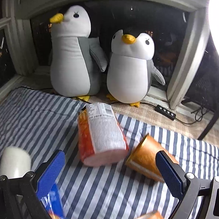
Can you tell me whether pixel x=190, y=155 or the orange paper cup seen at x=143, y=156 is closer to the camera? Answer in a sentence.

Weighing pixel x=190, y=155 against the orange paper cup seen at x=143, y=156 for camera distance, the nearer is the orange paper cup seen at x=143, y=156.

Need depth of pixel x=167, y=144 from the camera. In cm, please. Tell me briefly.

Pixel x=167, y=144 lies at roughly 24 cm from the camera.

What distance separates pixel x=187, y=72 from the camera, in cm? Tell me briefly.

Pixel x=187, y=72 has a depth from the camera of 25 cm.

